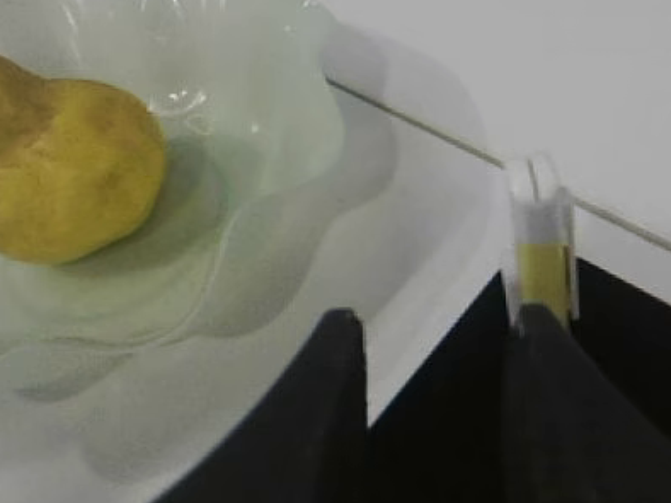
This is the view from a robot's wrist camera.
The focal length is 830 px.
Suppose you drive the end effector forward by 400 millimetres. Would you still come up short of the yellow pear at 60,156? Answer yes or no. No.
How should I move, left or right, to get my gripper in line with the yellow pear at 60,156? Left.
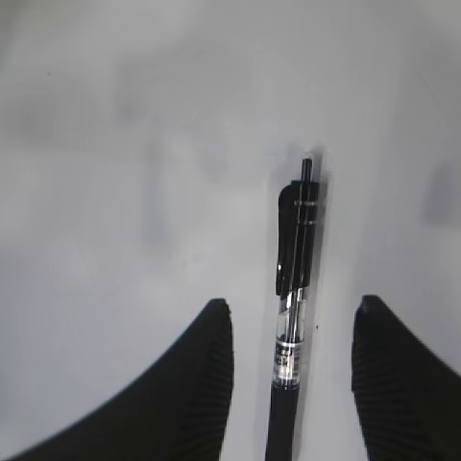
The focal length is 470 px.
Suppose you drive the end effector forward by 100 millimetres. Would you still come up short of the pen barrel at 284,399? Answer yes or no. No.
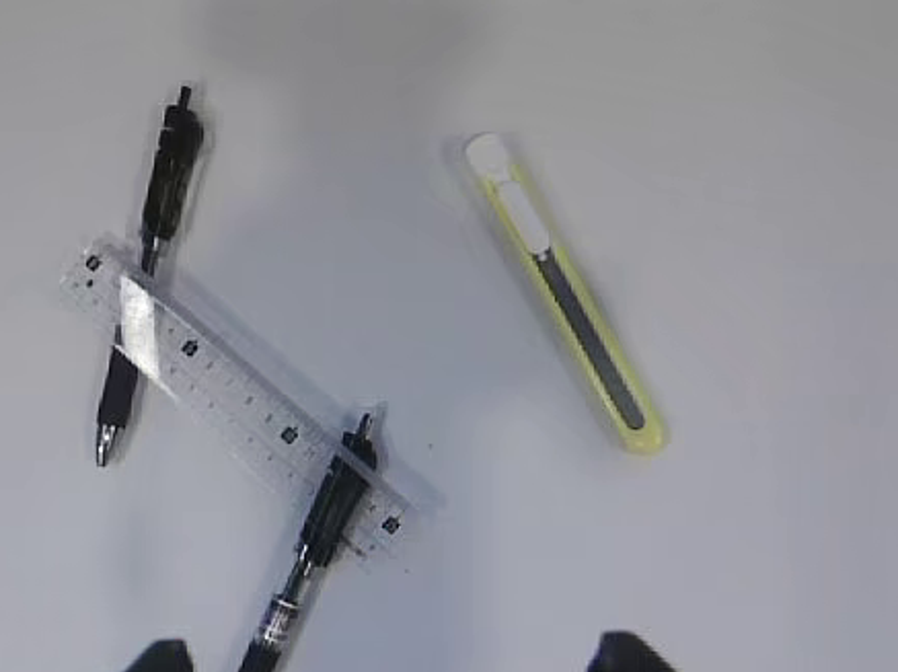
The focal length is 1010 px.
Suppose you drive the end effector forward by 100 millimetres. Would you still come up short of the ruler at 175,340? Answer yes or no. Yes.
